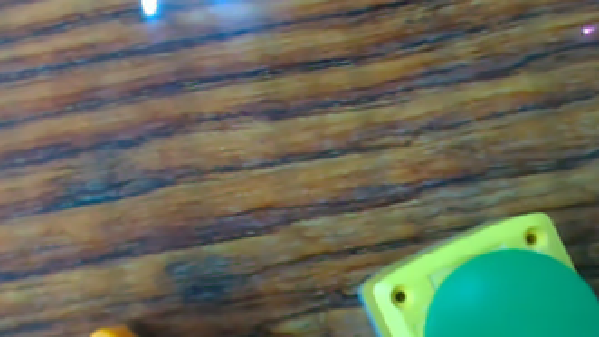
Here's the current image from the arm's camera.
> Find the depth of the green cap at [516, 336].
26.9 centimeters, roughly.
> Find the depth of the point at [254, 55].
36.8 centimeters, roughly.
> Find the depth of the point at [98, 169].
35.9 centimeters, roughly.
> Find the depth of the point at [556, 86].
36.8 centimeters, roughly.
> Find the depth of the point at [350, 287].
35.4 centimeters, roughly.
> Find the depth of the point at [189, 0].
37.1 centimeters, roughly.
